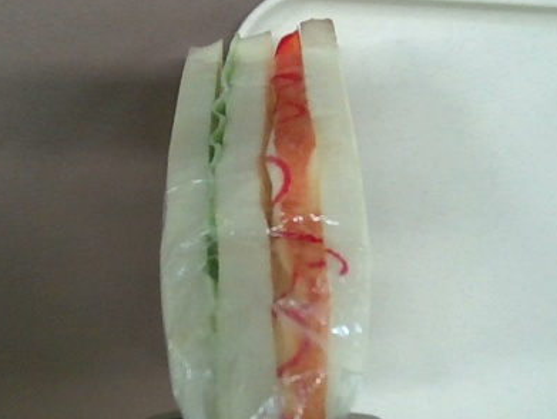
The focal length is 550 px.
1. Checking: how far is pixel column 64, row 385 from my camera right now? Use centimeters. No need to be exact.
I'd say 28 cm.
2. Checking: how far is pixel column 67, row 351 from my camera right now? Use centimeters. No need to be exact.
I'd say 27 cm.
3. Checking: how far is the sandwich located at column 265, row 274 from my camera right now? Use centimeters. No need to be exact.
I'd say 11 cm.
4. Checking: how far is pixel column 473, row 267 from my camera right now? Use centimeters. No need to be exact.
I'd say 24 cm.
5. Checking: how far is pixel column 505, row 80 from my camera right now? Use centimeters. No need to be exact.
I'd say 22 cm.
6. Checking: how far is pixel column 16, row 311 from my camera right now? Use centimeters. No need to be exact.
I'd say 27 cm.
